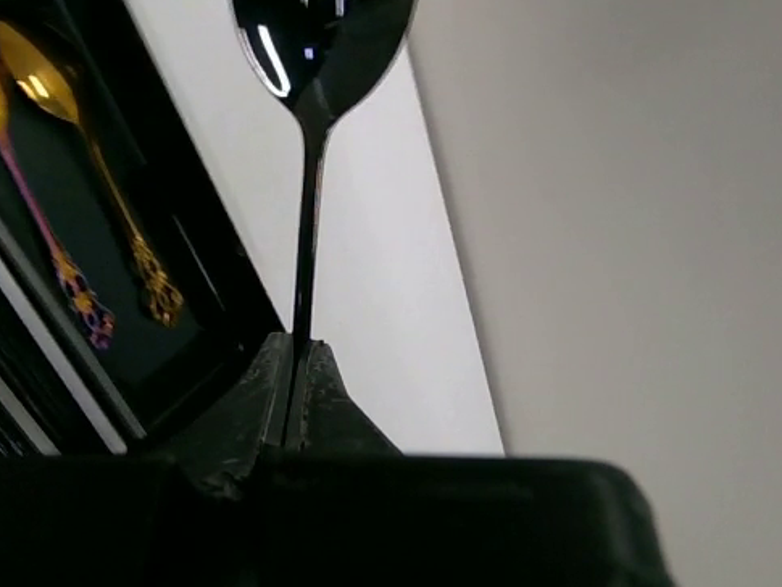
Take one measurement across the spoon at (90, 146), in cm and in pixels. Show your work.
True size: about 15.0 cm
Edges: (12, 13), (183, 304)
Apparent size = sqrt((183 - 12)^2 + (304 - 13)^2) = 338 px
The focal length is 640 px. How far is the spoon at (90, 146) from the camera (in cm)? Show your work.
Distance from the camera = focal length * true size / apparent size = 640 * 15.0 / 338 = 28.4 cm
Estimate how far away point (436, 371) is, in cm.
50.7
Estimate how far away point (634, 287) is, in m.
0.41
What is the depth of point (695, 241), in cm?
36.8
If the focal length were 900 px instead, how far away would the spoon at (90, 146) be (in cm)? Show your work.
Distance from the camera = focal length * true size / apparent size = 900 * 15.0 / 338 = 39.9 cm
